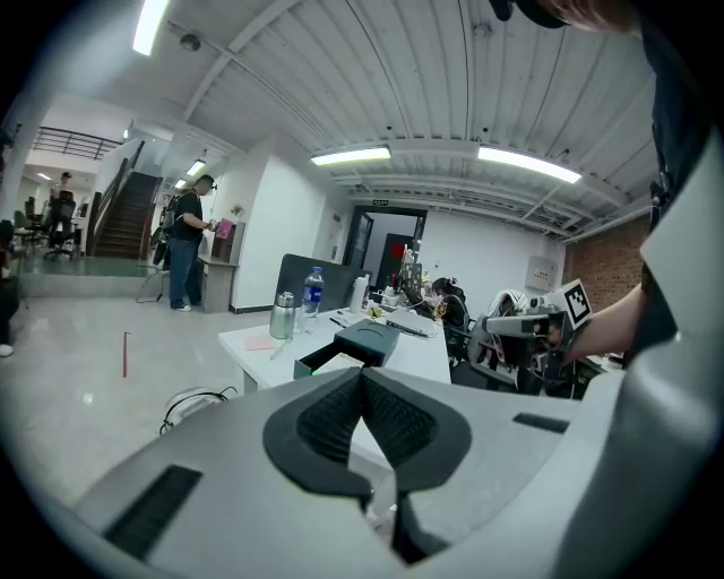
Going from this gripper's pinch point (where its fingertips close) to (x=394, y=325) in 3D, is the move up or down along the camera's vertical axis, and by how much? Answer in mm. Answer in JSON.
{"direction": "down", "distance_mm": 147}

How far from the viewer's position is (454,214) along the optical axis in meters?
3.363

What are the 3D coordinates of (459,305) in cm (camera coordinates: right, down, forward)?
(108.5, 21.3, 174.1)

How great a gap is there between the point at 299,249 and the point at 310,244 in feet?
1.026

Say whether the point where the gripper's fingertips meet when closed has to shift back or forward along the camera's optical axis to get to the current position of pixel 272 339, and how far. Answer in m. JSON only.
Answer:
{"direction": "forward", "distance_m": 0.347}

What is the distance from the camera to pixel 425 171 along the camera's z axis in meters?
2.504

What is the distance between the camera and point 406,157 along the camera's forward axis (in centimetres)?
228.9

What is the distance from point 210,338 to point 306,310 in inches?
67.10

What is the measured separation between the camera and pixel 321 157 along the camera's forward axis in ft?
6.636

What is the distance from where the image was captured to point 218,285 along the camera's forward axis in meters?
1.954

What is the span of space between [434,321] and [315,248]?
2910 millimetres

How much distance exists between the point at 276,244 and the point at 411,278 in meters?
2.215

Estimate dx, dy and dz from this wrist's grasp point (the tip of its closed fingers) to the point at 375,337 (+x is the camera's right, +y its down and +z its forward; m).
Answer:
(0.031, 0.102, 0.399)

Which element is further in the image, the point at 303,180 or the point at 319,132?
the point at 303,180

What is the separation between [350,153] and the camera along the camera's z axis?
182.9cm

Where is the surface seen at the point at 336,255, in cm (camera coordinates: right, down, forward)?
(-65.2, -81.1, 426.2)

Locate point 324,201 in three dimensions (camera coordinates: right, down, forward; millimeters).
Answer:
(-786, -1758, 3267)

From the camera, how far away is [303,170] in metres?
2.538

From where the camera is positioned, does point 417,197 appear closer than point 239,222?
No

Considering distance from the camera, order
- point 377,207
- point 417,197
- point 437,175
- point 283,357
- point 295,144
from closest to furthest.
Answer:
point 283,357 → point 295,144 → point 437,175 → point 417,197 → point 377,207

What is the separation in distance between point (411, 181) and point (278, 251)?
257.9cm

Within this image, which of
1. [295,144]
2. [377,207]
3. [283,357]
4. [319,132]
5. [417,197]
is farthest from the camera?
[377,207]

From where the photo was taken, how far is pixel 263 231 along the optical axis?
2.270 meters

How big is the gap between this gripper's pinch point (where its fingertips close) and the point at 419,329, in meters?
0.780

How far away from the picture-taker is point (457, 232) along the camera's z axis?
3.345 metres

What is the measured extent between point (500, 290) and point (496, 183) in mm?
2078

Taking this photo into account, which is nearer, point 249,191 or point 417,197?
point 249,191
